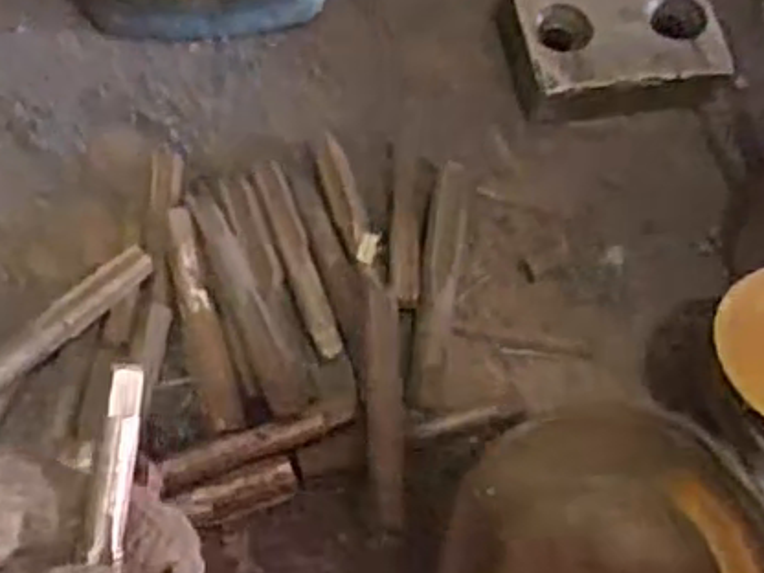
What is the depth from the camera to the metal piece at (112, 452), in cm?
27.5
